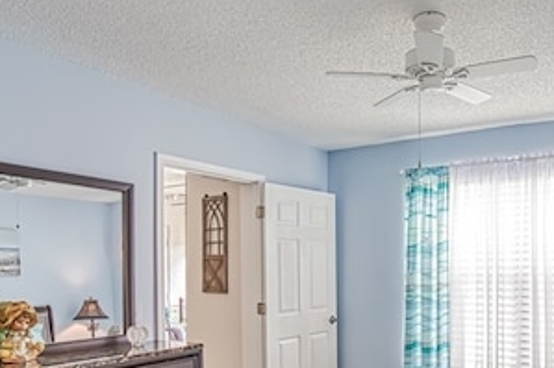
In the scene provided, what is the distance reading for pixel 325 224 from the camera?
469 centimetres

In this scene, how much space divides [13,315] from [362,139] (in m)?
2.89

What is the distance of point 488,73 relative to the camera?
7.49 ft

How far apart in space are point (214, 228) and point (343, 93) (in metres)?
1.96

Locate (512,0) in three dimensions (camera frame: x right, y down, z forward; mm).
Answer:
(989, -769, 2129)

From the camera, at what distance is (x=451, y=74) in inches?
94.5

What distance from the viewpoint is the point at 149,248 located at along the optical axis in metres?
3.50

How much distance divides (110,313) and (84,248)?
0.40 metres

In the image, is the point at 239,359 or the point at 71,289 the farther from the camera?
the point at 239,359

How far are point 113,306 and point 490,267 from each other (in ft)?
8.77

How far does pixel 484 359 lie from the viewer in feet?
12.3

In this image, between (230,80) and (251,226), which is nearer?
(230,80)

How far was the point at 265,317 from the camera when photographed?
4.12 metres

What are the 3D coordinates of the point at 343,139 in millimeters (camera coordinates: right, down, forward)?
(610, -377, 4620)

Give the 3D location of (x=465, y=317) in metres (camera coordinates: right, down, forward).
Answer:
(1.54, 1.09, 3.95)

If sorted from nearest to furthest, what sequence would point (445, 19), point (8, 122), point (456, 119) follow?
point (445, 19)
point (8, 122)
point (456, 119)

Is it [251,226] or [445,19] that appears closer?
[445,19]

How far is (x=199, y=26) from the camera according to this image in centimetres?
267

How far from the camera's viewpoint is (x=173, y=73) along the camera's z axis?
10.8ft

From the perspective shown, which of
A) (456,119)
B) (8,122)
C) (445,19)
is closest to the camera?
(445,19)

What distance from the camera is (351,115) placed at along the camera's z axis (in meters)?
3.88

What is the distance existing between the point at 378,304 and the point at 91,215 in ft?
8.05

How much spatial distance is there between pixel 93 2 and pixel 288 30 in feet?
2.64
